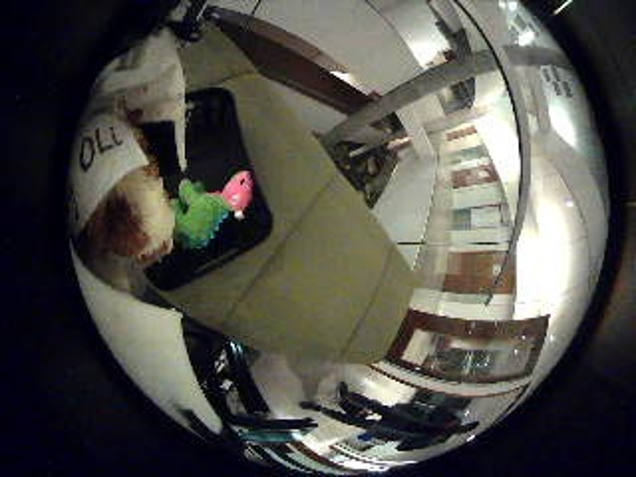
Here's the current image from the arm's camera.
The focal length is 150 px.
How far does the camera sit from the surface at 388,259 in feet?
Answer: approx. 2.7 feet
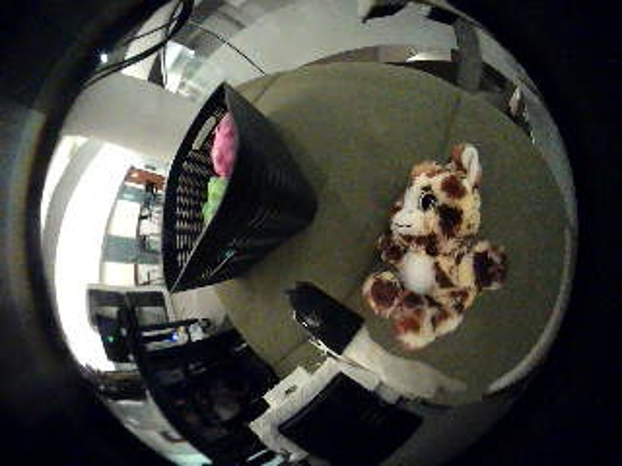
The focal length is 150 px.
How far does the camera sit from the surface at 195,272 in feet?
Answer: approx. 0.5 feet
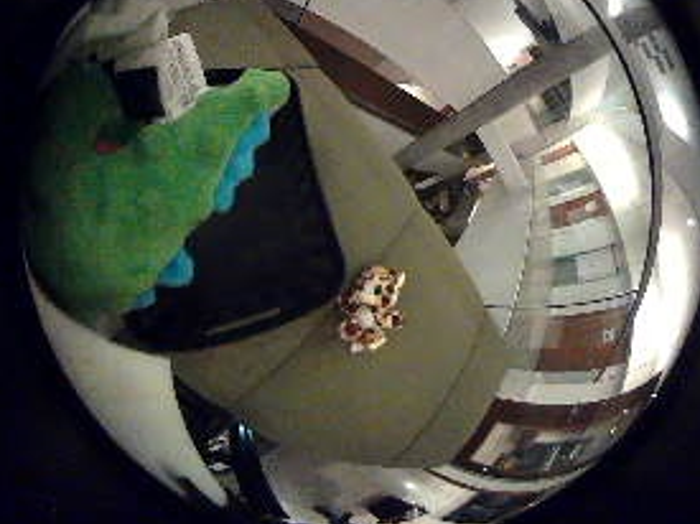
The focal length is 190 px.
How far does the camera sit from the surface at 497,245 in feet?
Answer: approx. 9.5 feet
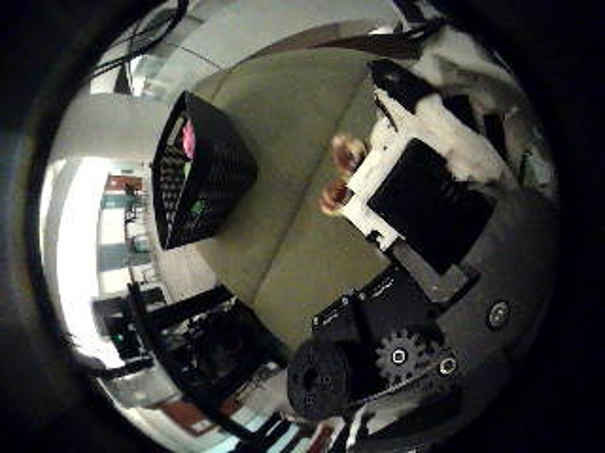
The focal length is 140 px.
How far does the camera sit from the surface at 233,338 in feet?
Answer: approx. 1.6 feet
